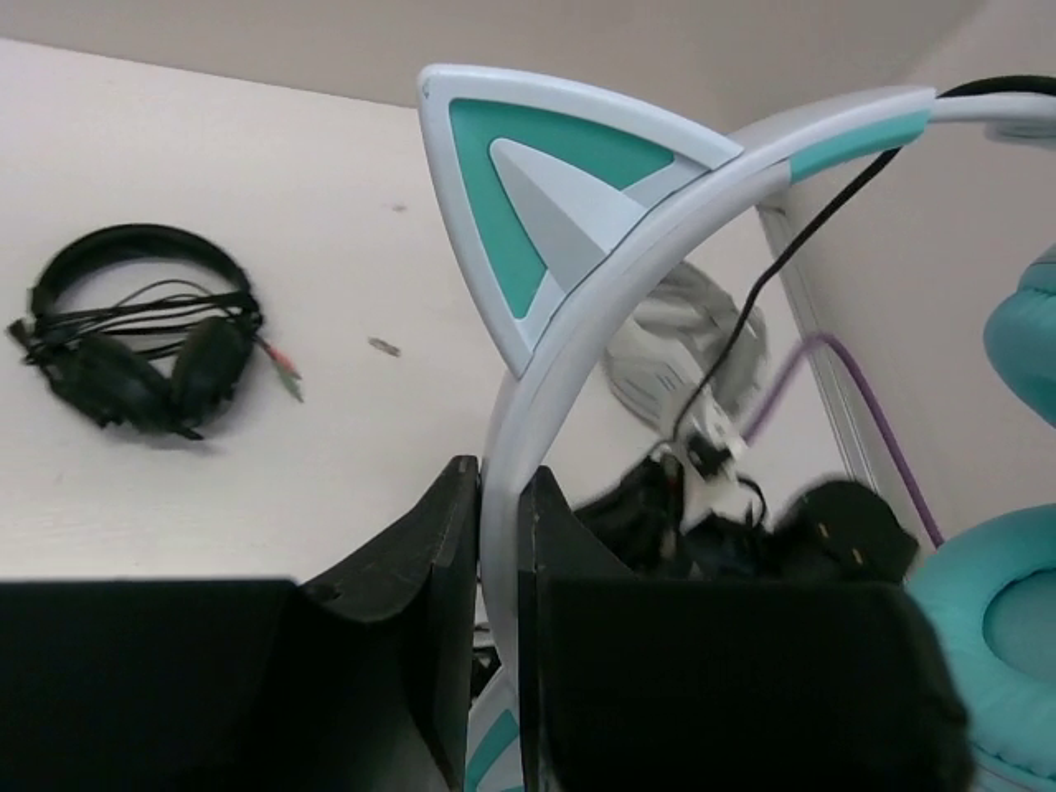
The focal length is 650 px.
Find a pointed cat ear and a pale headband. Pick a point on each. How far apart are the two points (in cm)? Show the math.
Pointed cat ear: at (546, 182), depth ≈ 10.5 cm
Pale headband: at (660, 215), depth ≈ 10.5 cm
Offset in the image plane ≈ 1.9 cm
Depth offset = 10.5 − 10.5 = 0.0 cm
Total distance = √(offset in the image plane² + depth offset²) = √(1.9² + 0.0²) = 1.9 cm
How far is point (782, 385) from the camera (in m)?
0.806
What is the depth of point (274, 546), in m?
0.515
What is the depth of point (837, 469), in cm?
79.2
